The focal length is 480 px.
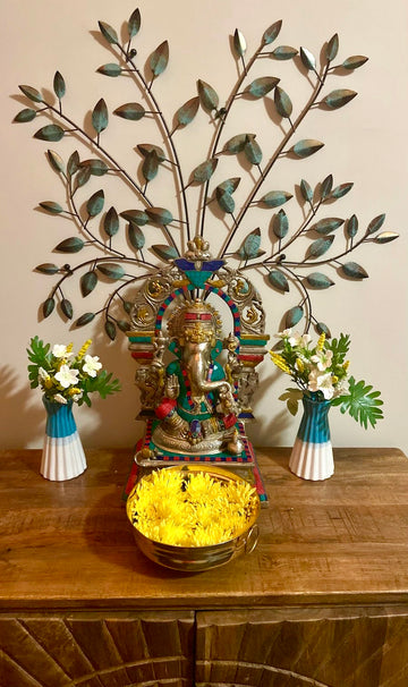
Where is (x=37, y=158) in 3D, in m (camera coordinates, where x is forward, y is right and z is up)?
(1.17, -0.40, 0.45)

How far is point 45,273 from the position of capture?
4.09 ft

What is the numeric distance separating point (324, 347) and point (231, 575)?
1.99 feet

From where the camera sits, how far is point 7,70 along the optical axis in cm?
112

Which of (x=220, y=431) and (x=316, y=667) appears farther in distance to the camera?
(x=220, y=431)

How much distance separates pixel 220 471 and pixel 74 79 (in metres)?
0.96

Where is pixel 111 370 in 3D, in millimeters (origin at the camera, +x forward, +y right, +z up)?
(1323, -254, -73)

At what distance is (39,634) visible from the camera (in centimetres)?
86

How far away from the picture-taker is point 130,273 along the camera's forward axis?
4.09 feet

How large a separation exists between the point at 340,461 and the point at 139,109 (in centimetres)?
100

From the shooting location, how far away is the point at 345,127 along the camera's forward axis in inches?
45.7

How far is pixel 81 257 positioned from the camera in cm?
124

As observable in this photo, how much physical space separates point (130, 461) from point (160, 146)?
2.60 ft

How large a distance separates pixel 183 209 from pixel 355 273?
47cm

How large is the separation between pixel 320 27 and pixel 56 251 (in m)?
0.82

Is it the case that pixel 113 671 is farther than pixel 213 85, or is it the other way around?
pixel 213 85

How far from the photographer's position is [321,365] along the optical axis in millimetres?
1090

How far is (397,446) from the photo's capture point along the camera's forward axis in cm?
143

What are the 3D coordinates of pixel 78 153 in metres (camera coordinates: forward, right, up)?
(1.17, -0.30, 0.46)

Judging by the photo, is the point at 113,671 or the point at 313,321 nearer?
the point at 113,671

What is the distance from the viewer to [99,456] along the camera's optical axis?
127cm
